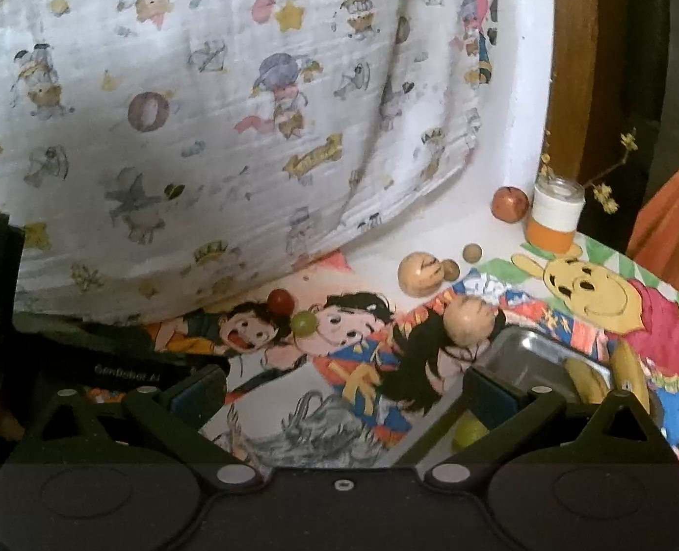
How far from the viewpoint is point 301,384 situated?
0.316 meters

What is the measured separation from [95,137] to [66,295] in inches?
6.06

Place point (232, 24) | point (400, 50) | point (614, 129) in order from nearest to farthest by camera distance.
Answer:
point (232, 24) → point (400, 50) → point (614, 129)

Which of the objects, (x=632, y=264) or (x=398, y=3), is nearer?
(x=398, y=3)

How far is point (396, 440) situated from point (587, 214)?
618mm

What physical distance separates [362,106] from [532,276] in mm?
318

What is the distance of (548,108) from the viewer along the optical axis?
49.9 centimetres

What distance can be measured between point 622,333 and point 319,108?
44.2 centimetres

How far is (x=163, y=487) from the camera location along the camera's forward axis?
0.148 ft

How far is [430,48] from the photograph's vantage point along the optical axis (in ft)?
1.251

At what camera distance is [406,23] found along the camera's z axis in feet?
1.160

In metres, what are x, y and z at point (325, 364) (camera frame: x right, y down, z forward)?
(-0.013, 0.082, 0.333)

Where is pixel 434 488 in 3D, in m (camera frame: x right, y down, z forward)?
(0.015, 0.034, 0.050)

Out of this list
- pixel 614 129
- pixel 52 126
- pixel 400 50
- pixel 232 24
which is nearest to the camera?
pixel 52 126

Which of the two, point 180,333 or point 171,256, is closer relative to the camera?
point 171,256

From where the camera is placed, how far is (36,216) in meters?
0.234

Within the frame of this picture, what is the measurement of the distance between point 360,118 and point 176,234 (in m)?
0.223

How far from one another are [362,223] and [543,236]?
28.8cm

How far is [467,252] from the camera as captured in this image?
483 mm

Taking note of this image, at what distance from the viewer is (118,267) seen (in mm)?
302

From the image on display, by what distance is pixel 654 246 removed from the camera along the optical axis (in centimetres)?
56.8

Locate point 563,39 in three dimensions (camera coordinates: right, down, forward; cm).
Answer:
(35.8, -38.2, 41.6)
